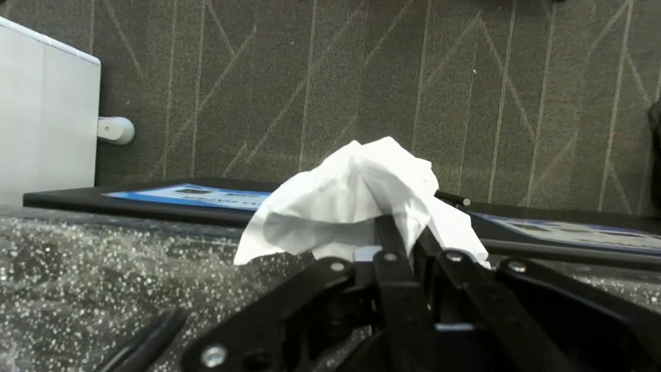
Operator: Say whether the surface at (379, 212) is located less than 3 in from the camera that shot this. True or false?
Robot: False.
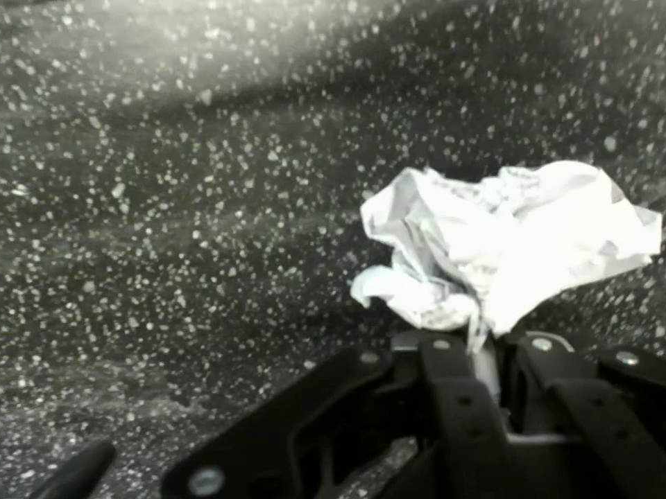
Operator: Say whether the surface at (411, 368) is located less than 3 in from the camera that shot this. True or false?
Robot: False.
